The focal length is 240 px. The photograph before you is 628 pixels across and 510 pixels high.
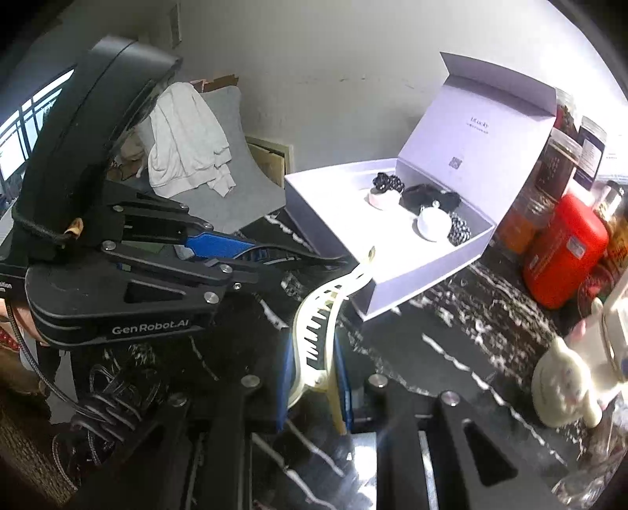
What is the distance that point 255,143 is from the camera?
99.2 cm

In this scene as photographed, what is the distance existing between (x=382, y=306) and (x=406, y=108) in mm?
510

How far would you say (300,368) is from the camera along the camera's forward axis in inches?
3.98

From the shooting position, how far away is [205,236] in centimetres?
14.3

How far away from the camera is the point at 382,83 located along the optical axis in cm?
45.7

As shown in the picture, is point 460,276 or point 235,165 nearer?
point 460,276

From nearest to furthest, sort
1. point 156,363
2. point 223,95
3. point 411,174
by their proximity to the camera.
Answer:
1. point 156,363
2. point 411,174
3. point 223,95

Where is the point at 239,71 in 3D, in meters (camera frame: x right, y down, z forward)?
(-0.334, -0.920, 0.792)

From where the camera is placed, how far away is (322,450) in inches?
6.18

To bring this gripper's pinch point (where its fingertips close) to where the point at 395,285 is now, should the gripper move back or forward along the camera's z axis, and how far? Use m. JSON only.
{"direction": "forward", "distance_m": 0.091}

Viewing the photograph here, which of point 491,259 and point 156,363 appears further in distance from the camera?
point 491,259

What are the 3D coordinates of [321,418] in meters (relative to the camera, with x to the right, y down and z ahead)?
(0.008, 0.124, 0.176)

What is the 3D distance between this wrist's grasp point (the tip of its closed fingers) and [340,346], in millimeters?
31

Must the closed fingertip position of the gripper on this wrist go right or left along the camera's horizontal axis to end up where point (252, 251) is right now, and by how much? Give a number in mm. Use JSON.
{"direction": "left", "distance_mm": 43}

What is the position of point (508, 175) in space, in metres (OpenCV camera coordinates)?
(0.279, -0.137, 0.236)

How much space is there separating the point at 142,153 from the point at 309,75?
1637 mm

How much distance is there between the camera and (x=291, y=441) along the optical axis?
0.162 m

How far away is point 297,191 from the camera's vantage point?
11.86 inches

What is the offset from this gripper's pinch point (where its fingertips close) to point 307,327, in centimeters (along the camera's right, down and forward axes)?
(-0.4, -0.9, -1.2)

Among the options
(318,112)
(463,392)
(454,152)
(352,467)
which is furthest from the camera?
(318,112)

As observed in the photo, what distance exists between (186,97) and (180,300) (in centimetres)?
94.5

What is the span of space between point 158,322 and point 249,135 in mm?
1183

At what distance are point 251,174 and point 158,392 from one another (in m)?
0.892

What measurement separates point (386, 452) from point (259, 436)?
0.162m

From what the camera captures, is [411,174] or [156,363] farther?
[411,174]

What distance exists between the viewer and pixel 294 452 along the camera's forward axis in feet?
0.510

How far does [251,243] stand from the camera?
164 mm
